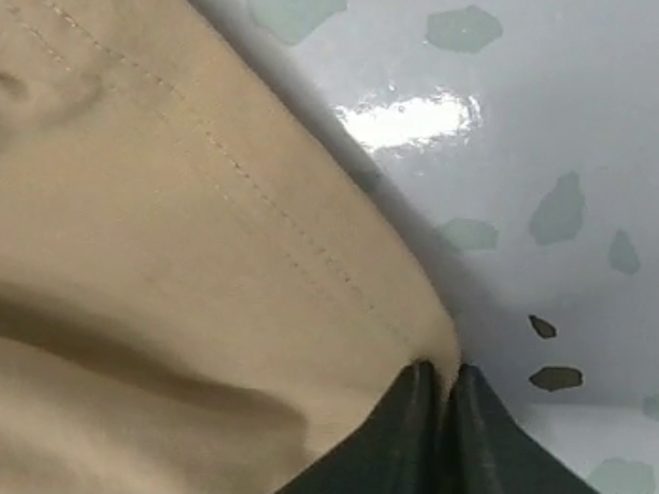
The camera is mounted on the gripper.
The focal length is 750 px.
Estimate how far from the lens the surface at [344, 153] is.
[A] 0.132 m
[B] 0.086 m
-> [A]
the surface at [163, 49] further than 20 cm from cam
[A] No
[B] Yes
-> [A]
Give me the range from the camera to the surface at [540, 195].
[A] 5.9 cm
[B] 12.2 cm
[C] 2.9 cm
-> [B]
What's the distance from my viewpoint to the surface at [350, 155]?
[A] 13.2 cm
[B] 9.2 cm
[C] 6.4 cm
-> [A]
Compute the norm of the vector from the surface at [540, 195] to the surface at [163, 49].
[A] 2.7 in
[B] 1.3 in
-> [A]
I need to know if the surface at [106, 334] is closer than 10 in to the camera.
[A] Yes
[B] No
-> [A]
